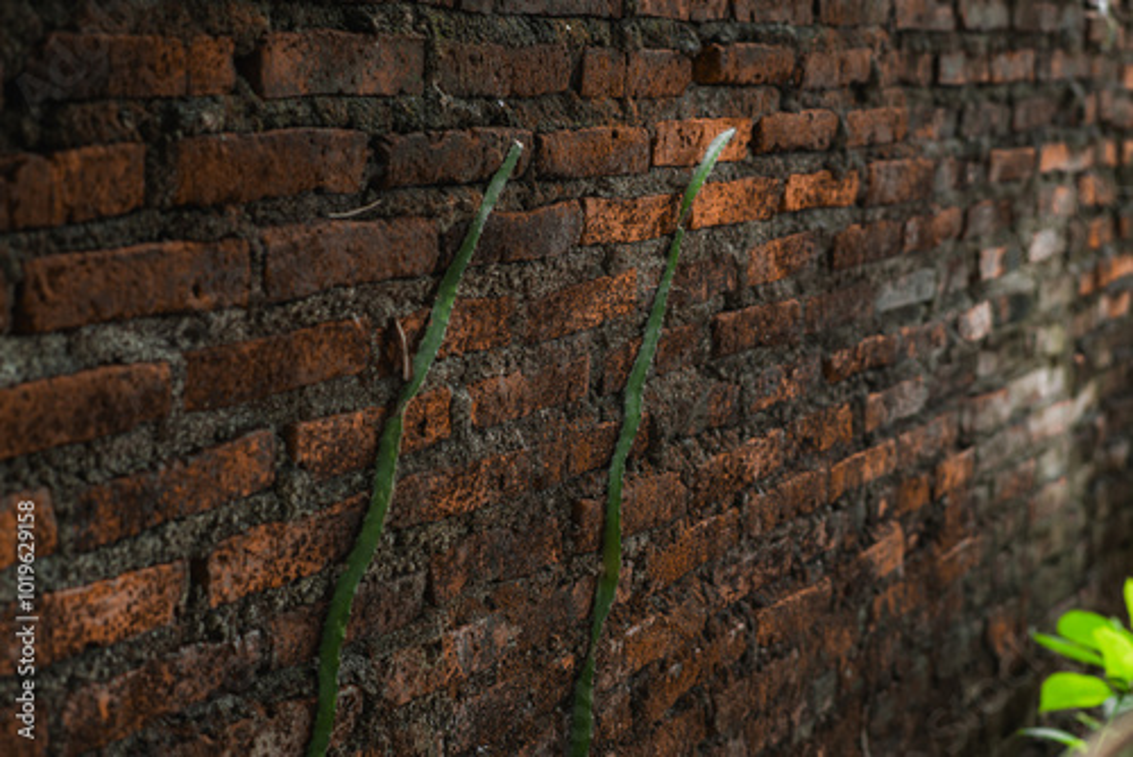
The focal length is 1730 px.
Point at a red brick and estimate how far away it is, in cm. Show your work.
Position in the image: (132, 284)
Edge pixels: (21, 298), (250, 270)
Apparent size = sqrt((250 - 21)^2 + (298 - 270)^2) = 231 px
Real size ≈ 17.8 cm
Depth = focal length * real size / apparent size = 1730 * 17.8 / 231 = 133.3 cm
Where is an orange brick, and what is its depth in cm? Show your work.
Position in the image: (173, 490)
Edge pixels: (69, 529), (275, 452)
Apparent size = sqrt((275 - 69)^2 + (529 - 452)^2) = 220 px
Real size ≈ 17.7 cm
Depth = focal length * real size / apparent size = 1730 * 17.7 / 220 = 139.2 cm
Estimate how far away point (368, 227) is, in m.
1.501
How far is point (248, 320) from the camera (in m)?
1.427
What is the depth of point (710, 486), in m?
1.937
